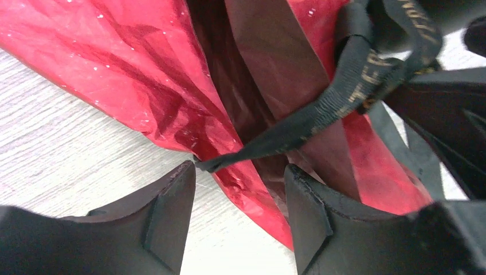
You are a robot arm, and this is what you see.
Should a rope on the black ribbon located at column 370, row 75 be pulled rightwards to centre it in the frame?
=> no
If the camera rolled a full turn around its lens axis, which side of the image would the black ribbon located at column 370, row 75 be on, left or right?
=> right
